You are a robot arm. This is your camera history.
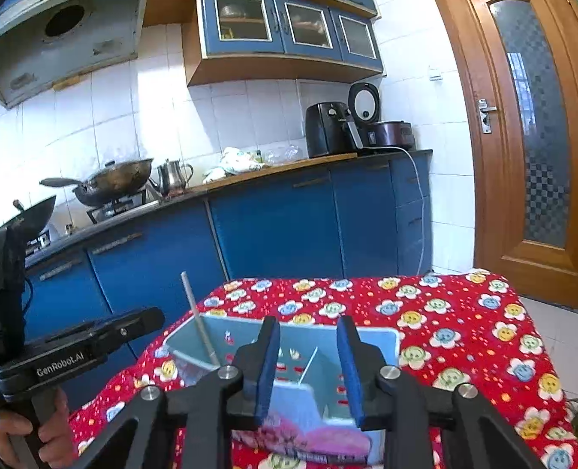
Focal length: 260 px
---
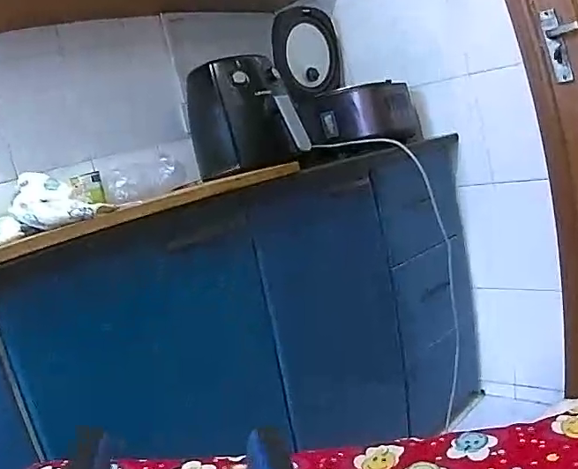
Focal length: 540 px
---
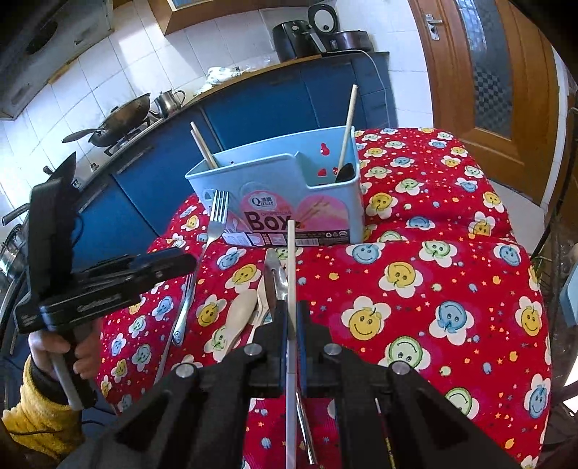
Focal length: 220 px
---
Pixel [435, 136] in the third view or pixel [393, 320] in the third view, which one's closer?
Going with pixel [393, 320] in the third view.
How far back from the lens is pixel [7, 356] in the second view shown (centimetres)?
It's 64.5 cm away.
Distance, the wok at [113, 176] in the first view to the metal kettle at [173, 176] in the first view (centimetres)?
I get 35.3 cm.
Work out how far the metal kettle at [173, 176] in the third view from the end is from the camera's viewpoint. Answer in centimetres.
Depth: 103.1 cm.
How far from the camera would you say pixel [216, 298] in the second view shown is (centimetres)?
Pixel [216, 298] in the second view shown sits about 89.7 cm away.
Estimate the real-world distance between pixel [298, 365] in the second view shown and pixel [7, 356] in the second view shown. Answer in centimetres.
Approximately 55.8 cm.
